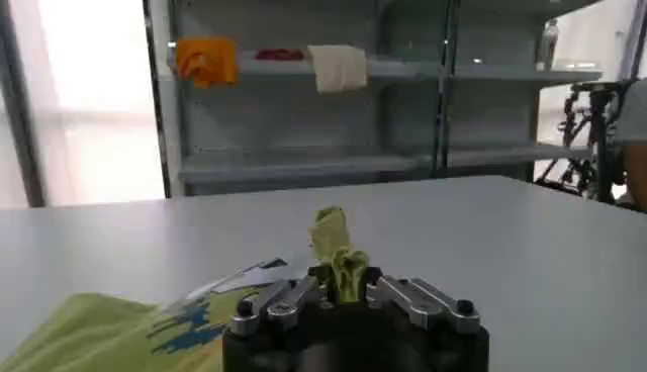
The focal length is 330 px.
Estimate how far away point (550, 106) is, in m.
1.954
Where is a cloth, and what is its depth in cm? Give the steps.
Pixel: (338, 60)
Edge pixels: (314, 69), (366, 69)
Size in the image = 366 - 314 = 52 px
Actual size ≈ 19.0 cm
Distance from the camera = focal length * actual size / size in the image = 330 * 19.0 / 52 = 120.6 cm
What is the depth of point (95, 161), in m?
1.546
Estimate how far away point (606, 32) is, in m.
2.028
